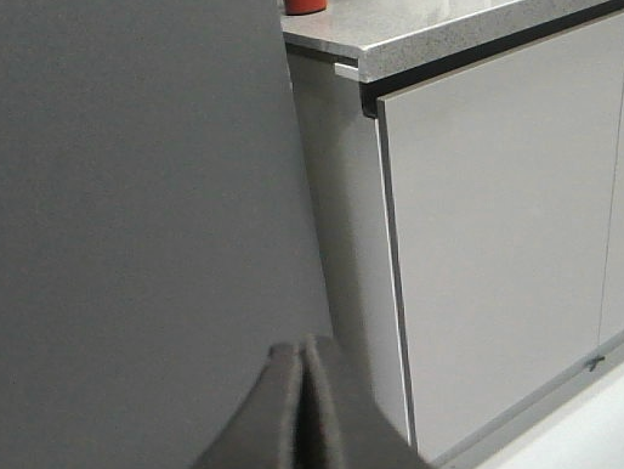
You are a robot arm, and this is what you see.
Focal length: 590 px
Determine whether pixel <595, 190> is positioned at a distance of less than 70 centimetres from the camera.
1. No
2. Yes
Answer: 1
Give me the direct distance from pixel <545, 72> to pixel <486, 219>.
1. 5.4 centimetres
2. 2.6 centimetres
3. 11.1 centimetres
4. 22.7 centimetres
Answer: 4
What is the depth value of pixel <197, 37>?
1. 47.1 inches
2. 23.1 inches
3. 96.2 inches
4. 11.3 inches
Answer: 2
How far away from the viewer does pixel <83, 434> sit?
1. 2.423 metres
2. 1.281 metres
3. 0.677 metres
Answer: 3
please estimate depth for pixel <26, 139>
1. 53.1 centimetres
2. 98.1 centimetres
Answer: 1
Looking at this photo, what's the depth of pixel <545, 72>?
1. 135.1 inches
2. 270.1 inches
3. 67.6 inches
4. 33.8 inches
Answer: 4
